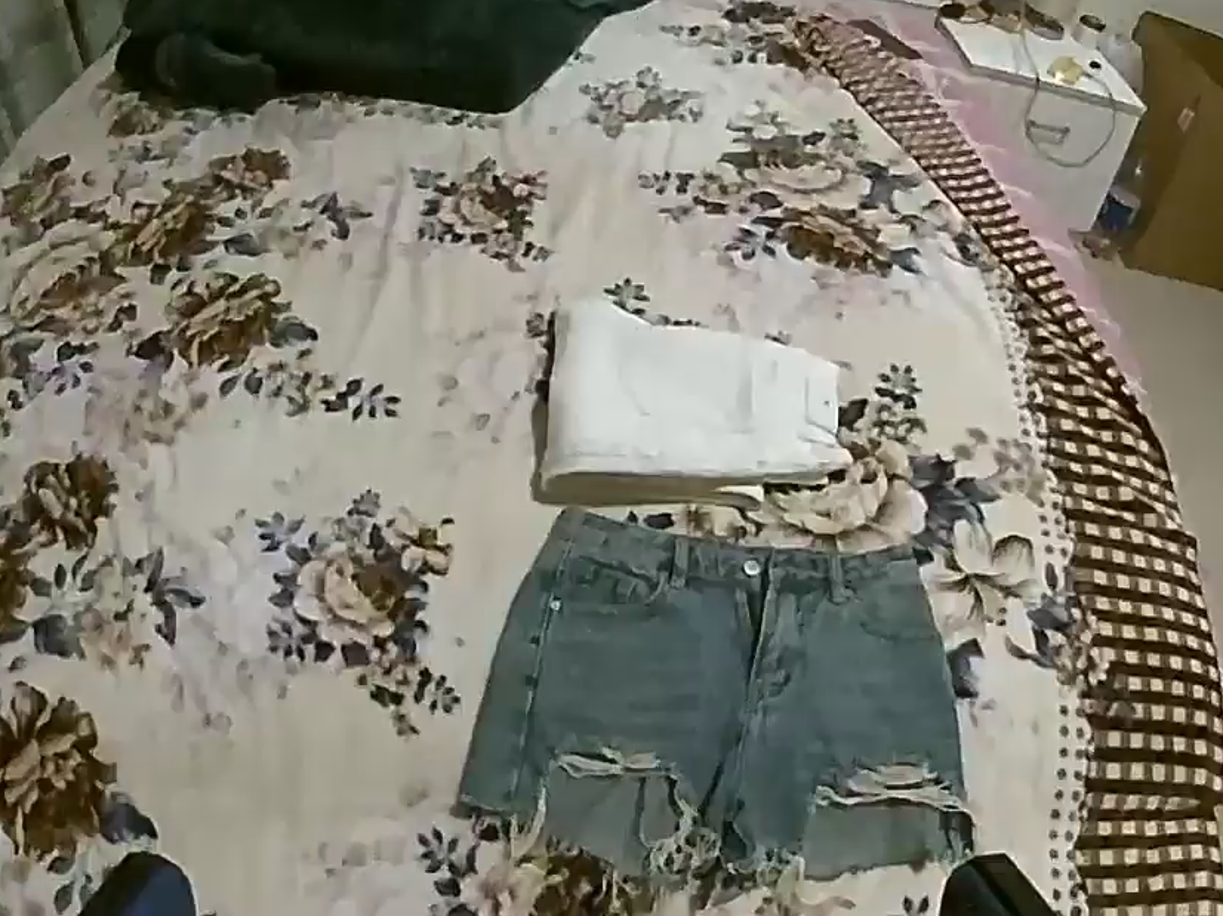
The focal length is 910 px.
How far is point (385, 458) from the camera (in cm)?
101.3
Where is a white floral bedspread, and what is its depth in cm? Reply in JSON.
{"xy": [188, 428], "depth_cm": 103.8}
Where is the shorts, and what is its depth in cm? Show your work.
Pixel: (690, 709)
Edge pixels: (488, 682), (956, 734)
Size in the image = √((956 − 488)² + (734 − 682)²) = 471 px
Physical size ≈ 47.2 cm
Depth = focal length × physical size / size in the image = 910 × 47.2 / 471 = 91.2 cm
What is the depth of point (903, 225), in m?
1.225
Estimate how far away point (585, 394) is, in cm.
99.6
